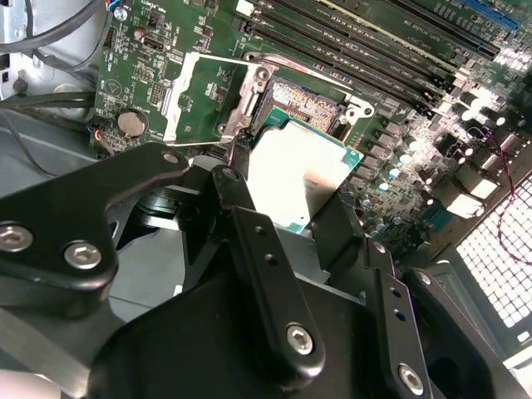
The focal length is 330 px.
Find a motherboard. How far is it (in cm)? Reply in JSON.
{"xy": [412, 85], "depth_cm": 23.2}
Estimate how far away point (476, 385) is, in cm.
8.3
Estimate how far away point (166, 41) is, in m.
0.219
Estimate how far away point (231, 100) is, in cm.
24.3
